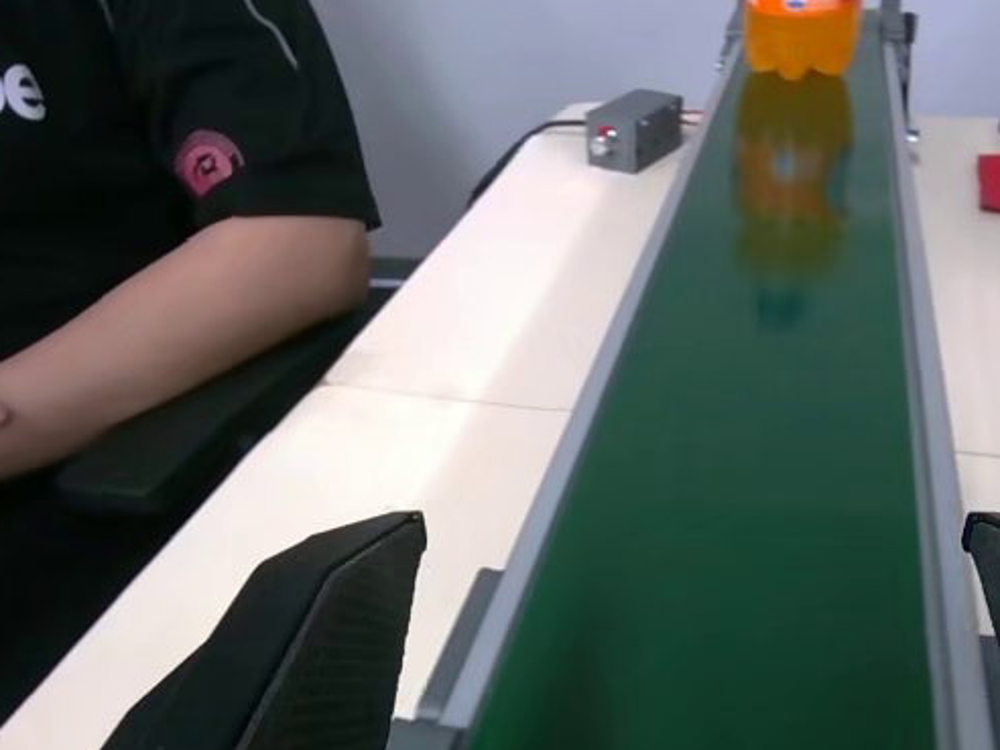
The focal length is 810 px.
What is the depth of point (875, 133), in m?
0.363
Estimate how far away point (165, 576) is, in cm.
28.6
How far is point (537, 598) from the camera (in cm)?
16.1
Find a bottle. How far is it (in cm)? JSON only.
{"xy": [797, 27], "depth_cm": 41.7}
